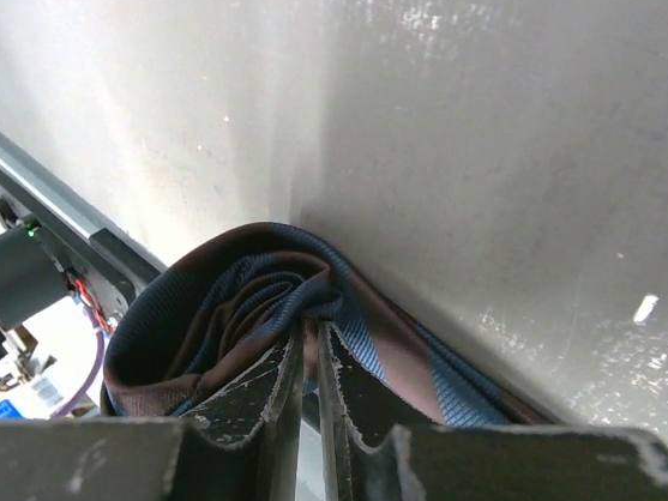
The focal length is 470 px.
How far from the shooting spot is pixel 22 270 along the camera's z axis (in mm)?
318

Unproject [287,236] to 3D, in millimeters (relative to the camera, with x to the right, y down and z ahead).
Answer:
(-15, -4, 146)

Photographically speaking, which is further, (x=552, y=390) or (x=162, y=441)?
(x=552, y=390)

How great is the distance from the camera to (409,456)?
35 millimetres

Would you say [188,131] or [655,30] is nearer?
[655,30]

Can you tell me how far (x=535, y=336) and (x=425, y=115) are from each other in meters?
0.06

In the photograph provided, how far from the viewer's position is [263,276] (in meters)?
0.15

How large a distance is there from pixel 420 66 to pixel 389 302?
6.7 cm

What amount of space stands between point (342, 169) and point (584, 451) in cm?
9.9

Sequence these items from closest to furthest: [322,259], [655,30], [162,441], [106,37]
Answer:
[162,441] → [655,30] → [322,259] → [106,37]

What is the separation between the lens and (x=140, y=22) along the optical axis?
0.480 feet

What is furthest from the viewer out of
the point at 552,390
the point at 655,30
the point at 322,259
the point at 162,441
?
the point at 322,259

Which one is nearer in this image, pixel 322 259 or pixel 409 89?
pixel 409 89

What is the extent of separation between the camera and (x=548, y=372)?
115 millimetres

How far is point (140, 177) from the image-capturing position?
0.678ft

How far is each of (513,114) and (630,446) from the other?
0.07 meters

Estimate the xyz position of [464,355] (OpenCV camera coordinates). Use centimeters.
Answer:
(3.7, 3.0, 13.2)

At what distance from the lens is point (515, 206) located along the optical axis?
0.10 metres

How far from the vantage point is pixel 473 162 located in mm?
99

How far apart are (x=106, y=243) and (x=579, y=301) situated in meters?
0.26

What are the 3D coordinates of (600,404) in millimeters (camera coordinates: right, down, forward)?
(63, 36, 110)

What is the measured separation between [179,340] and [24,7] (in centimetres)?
15.7

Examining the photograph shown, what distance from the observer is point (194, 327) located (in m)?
0.15
